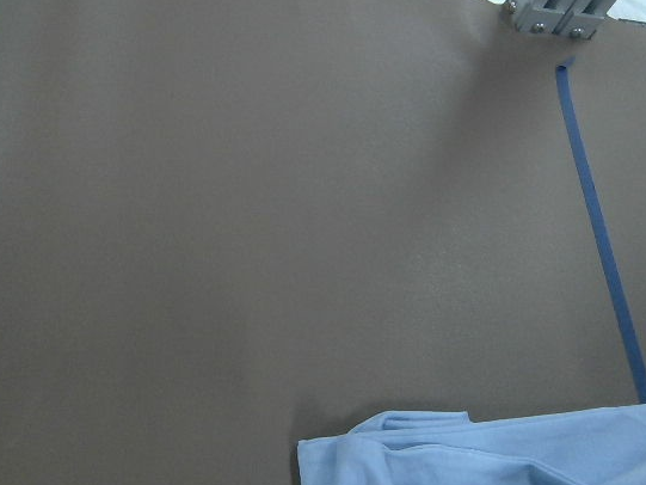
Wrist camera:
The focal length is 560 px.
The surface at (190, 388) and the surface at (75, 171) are 0.140 meters apart.
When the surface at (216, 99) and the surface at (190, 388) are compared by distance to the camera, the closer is the surface at (190, 388).
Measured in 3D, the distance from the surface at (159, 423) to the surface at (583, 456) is 0.222 meters.
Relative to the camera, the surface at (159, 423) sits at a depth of 0.267 meters.
